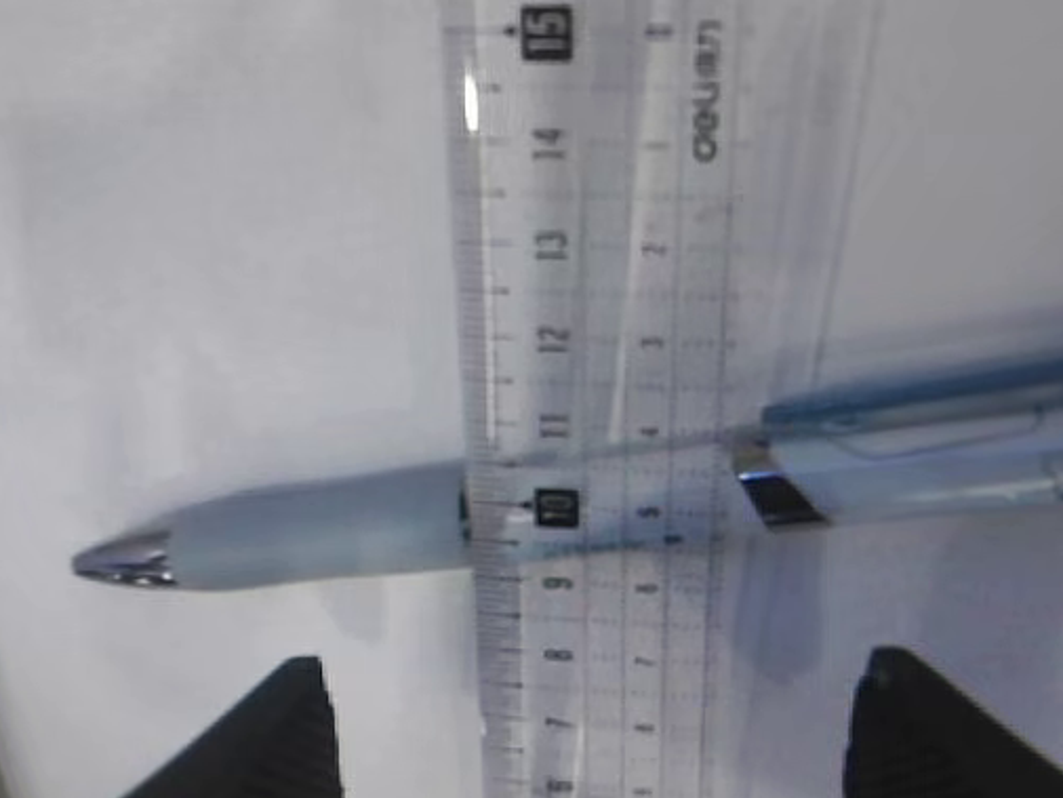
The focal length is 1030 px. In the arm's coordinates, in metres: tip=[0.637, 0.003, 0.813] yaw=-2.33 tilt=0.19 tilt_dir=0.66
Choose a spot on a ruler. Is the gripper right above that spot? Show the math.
Ruler: pixel (594, 420)
Going straight down, the gripper lands at: (598, 637)
Gap right in the image ≈ -0.001 m
Gap up in the image ≈ 0.029 m
Image right, in the arm's axes = (cos(yaw), sin(yaw)) = (cos(-2.33), sin(-2.33)) = (-0.688, -0.725)
Image up, in the arm's axes = (-sin(yaw), cos(yaw)) = (0.725, -0.688)
Move = gap right × image right + gap up × image up = -0.001 × (-0.688, -0.725) + 0.029 × (0.725, -0.688) = (0.022, -0.019) m
Goal = tip + move = (0.637, 0.003) + (0.022, -0.019) = (0.659, -0.016) m
Distance to move = √(0.022² + (-0.019)²) = 0.029 m
Lined up (within 0.02 m)? 0.029 ≥ 0.02, so no
